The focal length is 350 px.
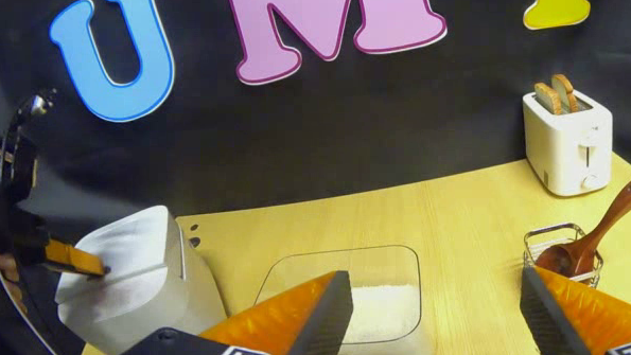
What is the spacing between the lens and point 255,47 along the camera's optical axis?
20.02 inches

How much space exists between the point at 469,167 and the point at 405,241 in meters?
0.256

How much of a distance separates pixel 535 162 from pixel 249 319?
0.639m

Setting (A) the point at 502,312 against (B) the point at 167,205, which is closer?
(A) the point at 502,312

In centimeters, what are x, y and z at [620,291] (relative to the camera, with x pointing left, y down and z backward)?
(-36.1, 19.1, -28.2)

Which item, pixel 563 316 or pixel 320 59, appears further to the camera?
pixel 320 59

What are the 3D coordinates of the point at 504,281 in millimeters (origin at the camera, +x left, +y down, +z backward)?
(-244, 173, -398)

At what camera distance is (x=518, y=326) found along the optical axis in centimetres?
32.8

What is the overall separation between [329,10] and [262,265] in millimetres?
503

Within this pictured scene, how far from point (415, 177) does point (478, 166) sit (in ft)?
0.466

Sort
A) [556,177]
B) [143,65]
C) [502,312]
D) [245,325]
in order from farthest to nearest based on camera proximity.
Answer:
1. [143,65]
2. [556,177]
3. [502,312]
4. [245,325]

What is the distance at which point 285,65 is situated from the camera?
0.529 m

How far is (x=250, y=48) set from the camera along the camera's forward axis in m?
0.510

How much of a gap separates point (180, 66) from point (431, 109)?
465 mm

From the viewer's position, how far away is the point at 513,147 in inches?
24.78

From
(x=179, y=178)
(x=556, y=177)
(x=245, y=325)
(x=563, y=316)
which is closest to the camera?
(x=563, y=316)

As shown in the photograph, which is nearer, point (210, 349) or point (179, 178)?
point (210, 349)

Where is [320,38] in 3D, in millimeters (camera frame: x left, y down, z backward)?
(2, -241, -493)

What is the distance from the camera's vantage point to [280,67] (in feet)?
1.745

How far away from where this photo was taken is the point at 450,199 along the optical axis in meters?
0.610

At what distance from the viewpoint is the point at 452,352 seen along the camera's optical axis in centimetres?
33.9

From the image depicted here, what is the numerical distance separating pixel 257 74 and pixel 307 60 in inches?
3.50

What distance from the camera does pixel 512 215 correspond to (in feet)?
1.655
